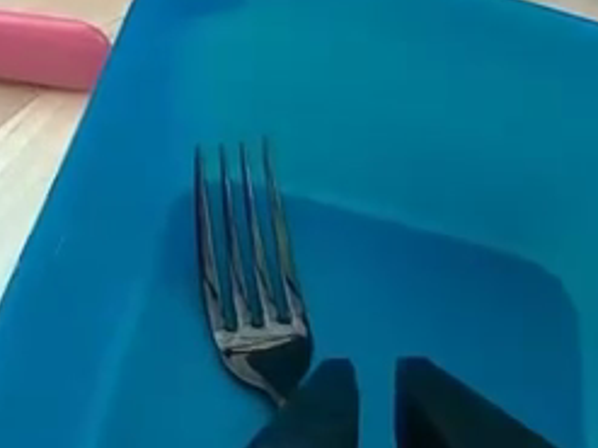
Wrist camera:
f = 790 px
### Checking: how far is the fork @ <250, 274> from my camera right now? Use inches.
approximately 7.1 in

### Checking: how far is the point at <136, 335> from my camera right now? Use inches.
approximately 6.7 in

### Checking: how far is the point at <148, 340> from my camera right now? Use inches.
approximately 6.7 in

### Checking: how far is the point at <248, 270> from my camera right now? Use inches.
approximately 7.2 in

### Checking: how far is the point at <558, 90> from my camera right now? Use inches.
approximately 6.8 in

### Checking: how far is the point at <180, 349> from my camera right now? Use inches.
approximately 6.7 in

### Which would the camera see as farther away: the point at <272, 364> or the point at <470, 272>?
the point at <470, 272>

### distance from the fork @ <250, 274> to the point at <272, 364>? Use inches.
approximately 0.9 in

